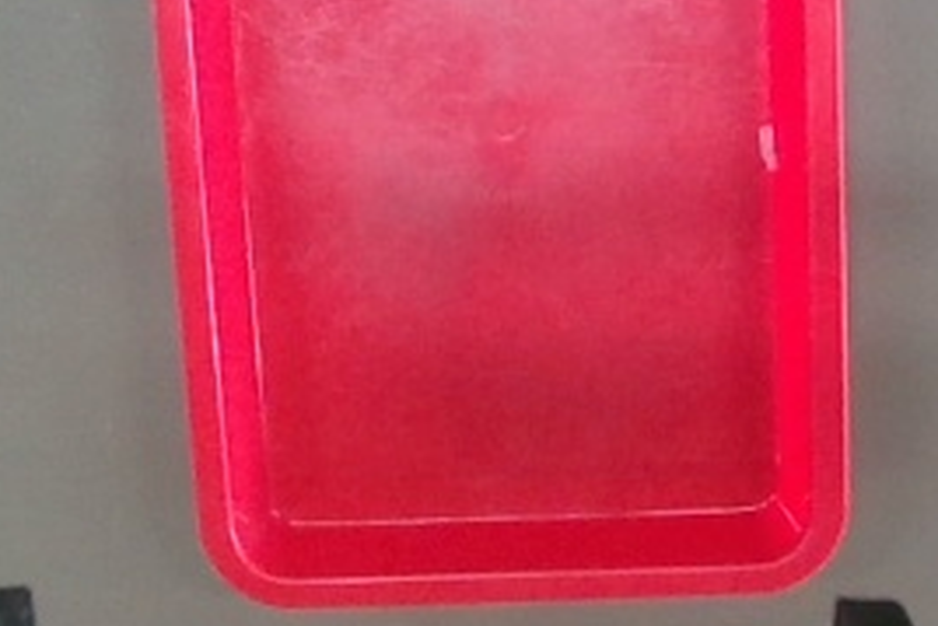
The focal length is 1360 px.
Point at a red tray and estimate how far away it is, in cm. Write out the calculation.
Location: (502, 26)
Edge pixels: (174, 193), (842, 172)
Size in pixels = √((842 - 174)² + (193 - 172)²) = 668 px
Actual size ≈ 26.7 cm
Depth = focal length × actual size / size in pixels = 1360 × 26.7 / 668 = 54.4 cm
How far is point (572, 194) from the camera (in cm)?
56.4
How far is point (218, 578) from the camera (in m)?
0.592
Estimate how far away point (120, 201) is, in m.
0.571
